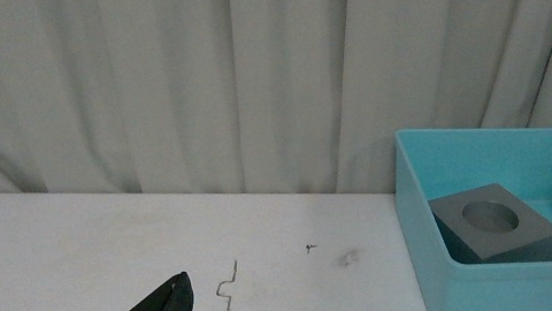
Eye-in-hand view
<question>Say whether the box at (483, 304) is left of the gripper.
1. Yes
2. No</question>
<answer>2. No</answer>
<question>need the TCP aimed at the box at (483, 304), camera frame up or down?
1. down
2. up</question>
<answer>1. down</answer>
